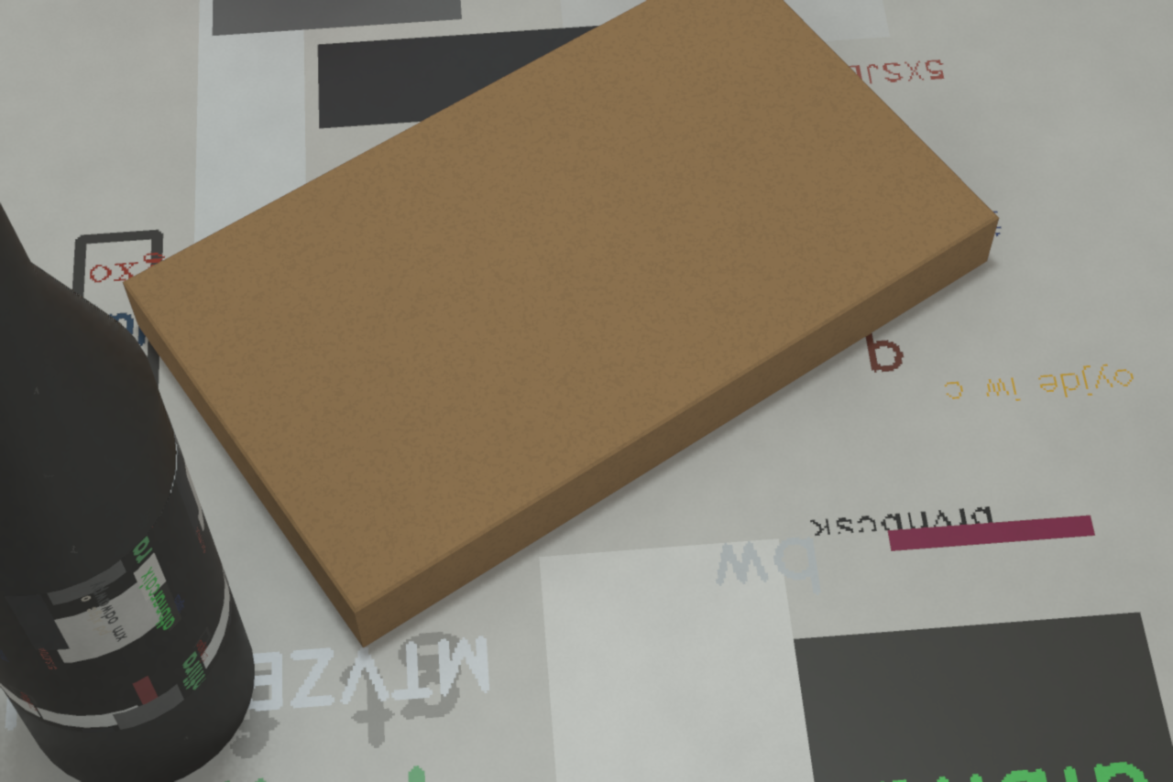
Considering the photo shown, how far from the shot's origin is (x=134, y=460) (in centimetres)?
41.1

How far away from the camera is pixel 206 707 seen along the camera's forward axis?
50.3 centimetres

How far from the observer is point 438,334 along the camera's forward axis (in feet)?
1.849

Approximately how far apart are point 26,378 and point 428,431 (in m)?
0.177

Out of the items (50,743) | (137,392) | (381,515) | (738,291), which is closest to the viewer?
(137,392)

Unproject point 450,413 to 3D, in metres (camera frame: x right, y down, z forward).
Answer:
(-0.037, 0.006, 0.551)

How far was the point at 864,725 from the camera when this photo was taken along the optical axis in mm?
528

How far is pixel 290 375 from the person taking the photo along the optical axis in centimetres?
55.7

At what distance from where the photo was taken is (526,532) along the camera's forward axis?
54.8 centimetres

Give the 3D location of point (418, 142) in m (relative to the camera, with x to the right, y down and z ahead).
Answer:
(-0.049, -0.073, 0.598)

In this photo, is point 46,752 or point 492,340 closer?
point 46,752

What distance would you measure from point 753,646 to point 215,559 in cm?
14.6

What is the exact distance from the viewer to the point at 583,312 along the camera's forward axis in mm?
567

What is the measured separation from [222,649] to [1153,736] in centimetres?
23.7

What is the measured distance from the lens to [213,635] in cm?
48.7

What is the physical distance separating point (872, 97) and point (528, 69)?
0.337 ft

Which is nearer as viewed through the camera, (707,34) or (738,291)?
(738,291)

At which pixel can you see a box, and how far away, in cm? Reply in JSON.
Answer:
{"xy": [552, 291], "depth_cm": 57.1}
